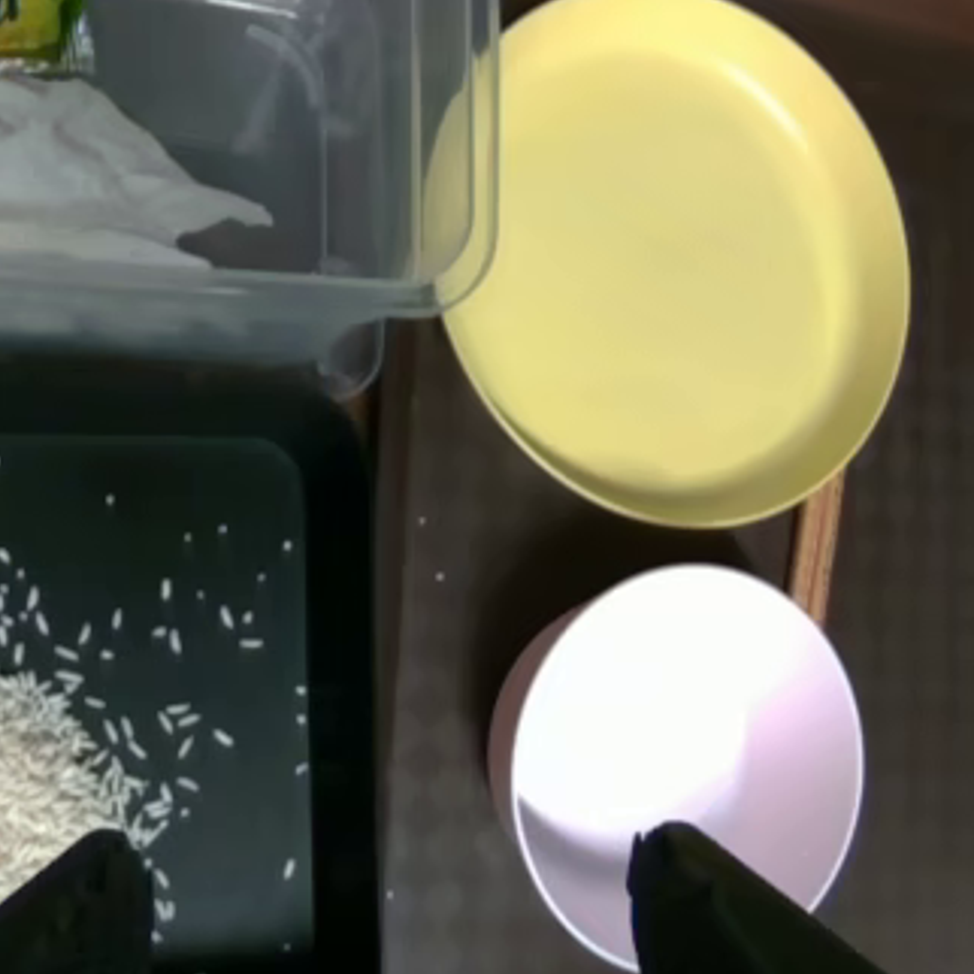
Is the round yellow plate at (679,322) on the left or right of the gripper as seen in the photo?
Right

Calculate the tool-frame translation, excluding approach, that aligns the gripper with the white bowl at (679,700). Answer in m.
Right: 0.103 m and down: 0.128 m

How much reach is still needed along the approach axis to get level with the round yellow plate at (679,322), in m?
Around 0.275 m

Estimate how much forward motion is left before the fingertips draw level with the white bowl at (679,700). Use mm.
Around 206 mm

